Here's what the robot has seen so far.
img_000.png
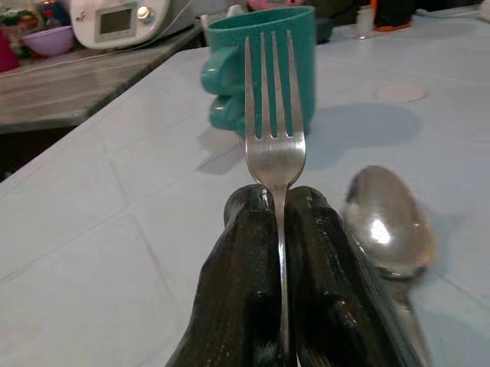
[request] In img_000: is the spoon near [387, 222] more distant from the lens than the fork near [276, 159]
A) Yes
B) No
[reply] A
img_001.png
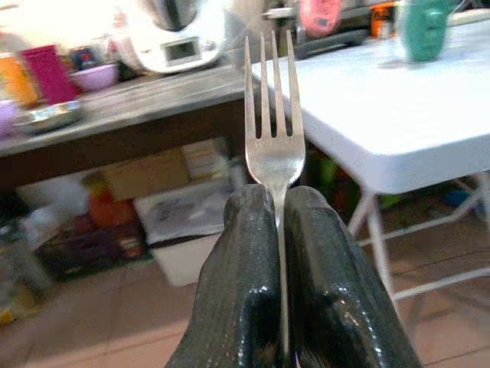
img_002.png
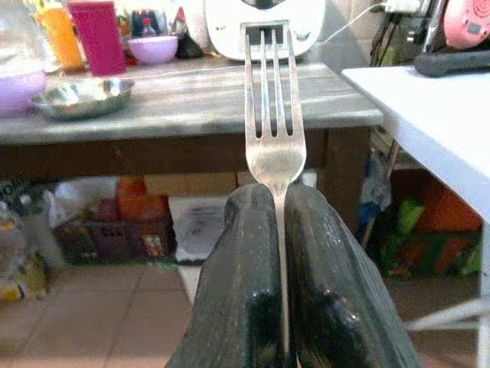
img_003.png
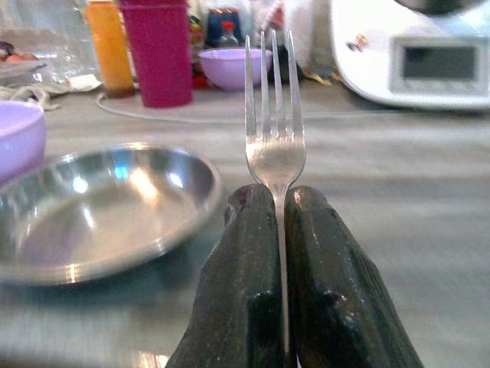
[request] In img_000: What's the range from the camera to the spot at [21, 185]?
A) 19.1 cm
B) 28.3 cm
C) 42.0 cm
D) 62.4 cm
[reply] B
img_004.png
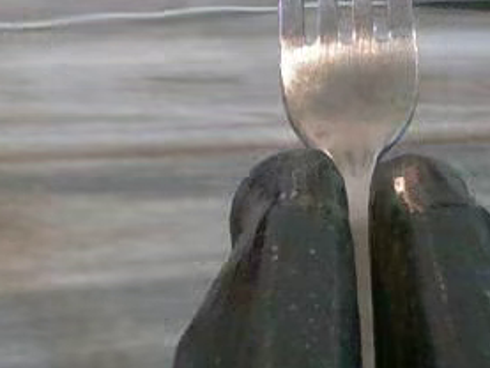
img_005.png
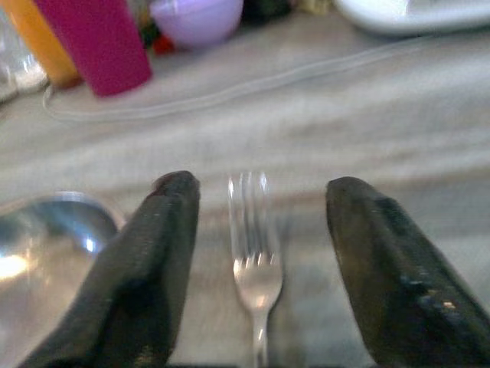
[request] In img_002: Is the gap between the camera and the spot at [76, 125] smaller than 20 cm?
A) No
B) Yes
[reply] A
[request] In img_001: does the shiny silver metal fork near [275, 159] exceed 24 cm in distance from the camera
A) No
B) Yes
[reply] A
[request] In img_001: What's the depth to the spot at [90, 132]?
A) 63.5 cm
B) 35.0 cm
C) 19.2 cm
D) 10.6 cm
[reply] A
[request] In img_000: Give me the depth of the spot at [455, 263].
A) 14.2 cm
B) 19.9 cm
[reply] A
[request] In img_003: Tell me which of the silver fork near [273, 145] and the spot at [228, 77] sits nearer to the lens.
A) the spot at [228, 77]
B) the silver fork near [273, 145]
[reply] B
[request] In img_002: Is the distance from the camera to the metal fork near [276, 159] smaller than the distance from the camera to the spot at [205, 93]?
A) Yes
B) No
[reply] A
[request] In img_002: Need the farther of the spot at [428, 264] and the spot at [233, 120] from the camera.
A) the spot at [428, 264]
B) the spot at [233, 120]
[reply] A
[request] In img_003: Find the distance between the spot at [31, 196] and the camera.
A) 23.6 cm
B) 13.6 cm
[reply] A
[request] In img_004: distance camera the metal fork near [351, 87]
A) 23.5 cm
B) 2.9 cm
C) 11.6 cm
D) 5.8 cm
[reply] C
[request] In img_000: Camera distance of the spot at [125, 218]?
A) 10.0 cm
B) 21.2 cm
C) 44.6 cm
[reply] B
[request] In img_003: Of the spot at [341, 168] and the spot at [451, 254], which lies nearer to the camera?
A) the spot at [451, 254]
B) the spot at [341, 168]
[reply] A
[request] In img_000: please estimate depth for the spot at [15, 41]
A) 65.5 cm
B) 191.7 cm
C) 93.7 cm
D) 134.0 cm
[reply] C
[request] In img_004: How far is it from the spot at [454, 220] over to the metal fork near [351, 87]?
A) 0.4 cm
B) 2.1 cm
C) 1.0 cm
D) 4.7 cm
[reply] D
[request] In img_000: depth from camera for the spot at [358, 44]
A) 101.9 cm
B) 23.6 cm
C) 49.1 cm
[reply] C
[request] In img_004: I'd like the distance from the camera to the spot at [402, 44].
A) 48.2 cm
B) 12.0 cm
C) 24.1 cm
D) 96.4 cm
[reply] B
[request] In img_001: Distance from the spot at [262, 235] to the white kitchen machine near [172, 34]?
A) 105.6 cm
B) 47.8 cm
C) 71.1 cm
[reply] A
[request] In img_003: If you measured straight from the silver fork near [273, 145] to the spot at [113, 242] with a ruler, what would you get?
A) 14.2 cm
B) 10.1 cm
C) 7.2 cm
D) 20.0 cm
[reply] A
